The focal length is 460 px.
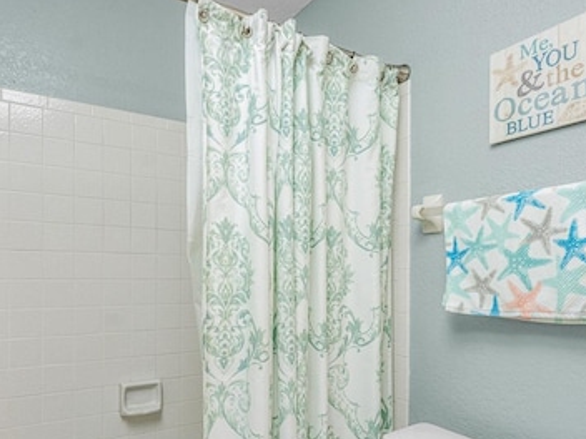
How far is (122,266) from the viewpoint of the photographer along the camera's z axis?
70.5 inches

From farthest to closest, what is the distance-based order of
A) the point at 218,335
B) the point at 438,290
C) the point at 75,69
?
the point at 75,69, the point at 438,290, the point at 218,335

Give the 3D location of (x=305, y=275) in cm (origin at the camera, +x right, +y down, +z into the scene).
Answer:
(3, 16, 129)

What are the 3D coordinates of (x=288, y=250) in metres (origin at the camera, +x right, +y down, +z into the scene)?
(-0.01, 0.09, 1.27)

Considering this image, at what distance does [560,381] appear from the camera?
1.10 m

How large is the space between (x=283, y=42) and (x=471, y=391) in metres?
1.11

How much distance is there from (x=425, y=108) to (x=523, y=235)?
0.56 metres

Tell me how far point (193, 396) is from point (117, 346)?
0.41 m

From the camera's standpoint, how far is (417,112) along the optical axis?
1.56 meters

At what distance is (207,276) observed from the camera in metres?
1.16

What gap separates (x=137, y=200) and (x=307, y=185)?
0.86 m

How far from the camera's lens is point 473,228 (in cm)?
126

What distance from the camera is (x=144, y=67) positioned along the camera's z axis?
1.98 m

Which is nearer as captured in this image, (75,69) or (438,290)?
(438,290)

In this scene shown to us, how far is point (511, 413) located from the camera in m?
1.19

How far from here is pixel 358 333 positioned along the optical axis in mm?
1392

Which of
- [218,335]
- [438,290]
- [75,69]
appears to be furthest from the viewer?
[75,69]

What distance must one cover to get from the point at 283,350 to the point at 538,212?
2.33 feet

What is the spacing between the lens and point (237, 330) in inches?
45.8

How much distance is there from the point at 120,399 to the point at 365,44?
1649mm

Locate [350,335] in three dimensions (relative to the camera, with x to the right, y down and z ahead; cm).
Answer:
(17, 36, 139)

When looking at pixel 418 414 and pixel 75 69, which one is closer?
pixel 418 414

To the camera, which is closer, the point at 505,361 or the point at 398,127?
the point at 505,361
